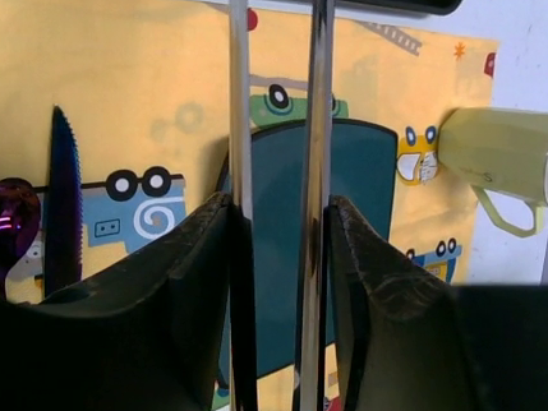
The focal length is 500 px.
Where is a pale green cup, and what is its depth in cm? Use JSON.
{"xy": [512, 164], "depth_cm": 43.3}
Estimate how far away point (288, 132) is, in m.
0.33
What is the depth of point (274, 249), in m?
0.34
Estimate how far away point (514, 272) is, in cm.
69.2
